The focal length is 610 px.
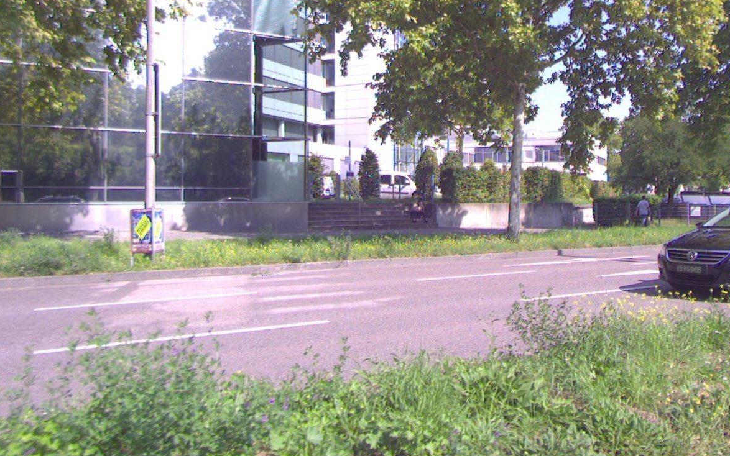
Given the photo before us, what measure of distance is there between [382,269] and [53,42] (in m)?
9.12

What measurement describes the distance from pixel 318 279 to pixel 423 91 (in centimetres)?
1133

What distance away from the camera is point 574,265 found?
493 inches

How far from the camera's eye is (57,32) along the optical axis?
13.5m

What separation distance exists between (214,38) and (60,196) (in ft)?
46.7

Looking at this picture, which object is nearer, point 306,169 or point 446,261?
point 446,261

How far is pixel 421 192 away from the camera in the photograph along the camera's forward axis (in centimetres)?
2962

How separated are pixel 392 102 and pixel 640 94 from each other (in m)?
8.86

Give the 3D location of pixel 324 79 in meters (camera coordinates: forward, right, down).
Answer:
(71.01, -4.61, -16.65)

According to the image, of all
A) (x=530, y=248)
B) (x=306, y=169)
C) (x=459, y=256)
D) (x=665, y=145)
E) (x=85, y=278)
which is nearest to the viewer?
(x=85, y=278)

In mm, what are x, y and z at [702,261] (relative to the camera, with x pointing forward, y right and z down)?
(8853, 5041, 487)

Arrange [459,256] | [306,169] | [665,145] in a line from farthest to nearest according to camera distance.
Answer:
[665,145], [306,169], [459,256]

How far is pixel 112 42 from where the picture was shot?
14.7 metres

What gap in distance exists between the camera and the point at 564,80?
20492 mm

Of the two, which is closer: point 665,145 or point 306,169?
point 306,169

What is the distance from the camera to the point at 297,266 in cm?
1325

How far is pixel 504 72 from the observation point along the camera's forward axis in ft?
58.6

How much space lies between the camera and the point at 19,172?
68.3ft

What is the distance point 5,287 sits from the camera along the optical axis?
33.5 feet

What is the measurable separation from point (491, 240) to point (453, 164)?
1260 centimetres

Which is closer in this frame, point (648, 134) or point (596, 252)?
point (596, 252)

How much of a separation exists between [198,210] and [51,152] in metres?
5.15

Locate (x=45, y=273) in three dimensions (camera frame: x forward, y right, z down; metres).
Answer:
(11.50, -5.67, 0.76)
